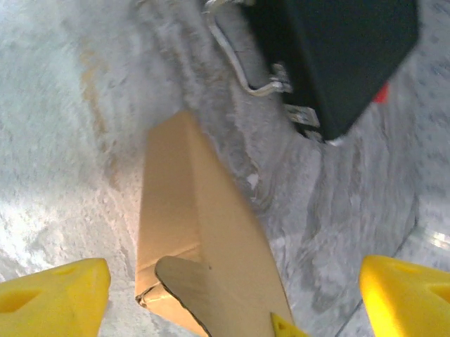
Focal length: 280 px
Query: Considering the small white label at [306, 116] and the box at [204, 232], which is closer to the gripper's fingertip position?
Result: the box
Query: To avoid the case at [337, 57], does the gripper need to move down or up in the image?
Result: down
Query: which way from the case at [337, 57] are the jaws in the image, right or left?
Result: left
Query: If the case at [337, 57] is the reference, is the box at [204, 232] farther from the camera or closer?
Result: closer
